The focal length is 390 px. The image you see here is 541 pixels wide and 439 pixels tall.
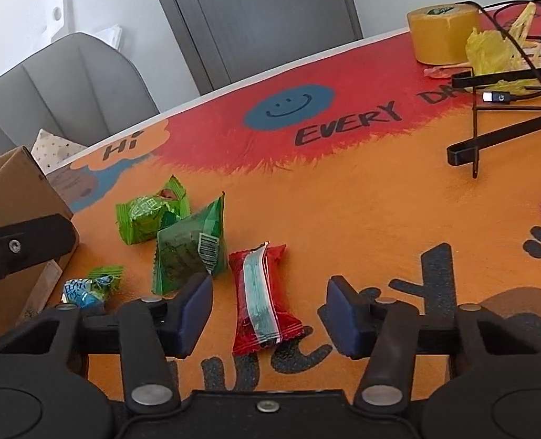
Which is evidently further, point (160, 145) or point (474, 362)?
point (160, 145)

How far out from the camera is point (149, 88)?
1.83m

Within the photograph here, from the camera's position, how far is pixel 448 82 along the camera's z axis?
324 millimetres

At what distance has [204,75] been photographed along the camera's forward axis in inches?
72.25

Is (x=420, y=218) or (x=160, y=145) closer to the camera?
(x=420, y=218)

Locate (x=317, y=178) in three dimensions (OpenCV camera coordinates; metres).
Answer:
(0.034, -0.030, 0.279)

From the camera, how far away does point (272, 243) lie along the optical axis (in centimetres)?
24.4

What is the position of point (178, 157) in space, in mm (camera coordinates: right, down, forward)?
(-92, -61, 381)

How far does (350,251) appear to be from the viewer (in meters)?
0.22

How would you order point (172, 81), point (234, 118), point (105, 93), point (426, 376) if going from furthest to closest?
1. point (172, 81)
2. point (105, 93)
3. point (234, 118)
4. point (426, 376)

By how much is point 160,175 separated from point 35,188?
5.05 inches

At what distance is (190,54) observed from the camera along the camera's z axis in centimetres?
176.1

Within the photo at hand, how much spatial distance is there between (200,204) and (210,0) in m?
1.67

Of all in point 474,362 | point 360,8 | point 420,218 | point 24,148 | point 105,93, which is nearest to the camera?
point 474,362

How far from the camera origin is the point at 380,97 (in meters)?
0.34

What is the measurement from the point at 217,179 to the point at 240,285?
14.3 cm

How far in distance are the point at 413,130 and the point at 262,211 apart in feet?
0.44

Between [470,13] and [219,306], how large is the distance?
34.9cm

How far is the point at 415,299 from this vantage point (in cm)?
17.9

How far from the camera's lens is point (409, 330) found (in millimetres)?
82

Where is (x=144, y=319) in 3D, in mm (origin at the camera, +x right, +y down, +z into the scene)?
(-29, 24, 86)

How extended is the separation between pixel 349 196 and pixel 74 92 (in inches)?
34.08

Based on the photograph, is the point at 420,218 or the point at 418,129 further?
the point at 418,129
